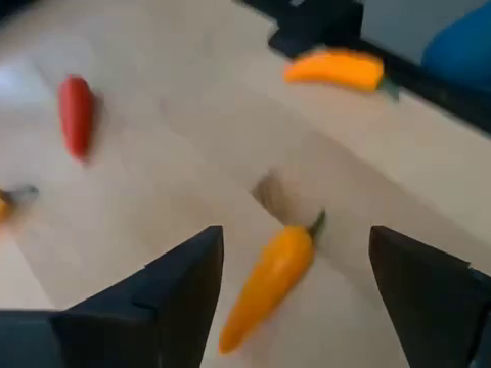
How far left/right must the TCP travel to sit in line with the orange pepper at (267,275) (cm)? 1.1 centimetres left
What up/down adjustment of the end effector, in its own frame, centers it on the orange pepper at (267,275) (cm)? 1.8 centimetres down
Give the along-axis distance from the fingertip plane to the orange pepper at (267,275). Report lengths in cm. approximately 0.8 centimetres
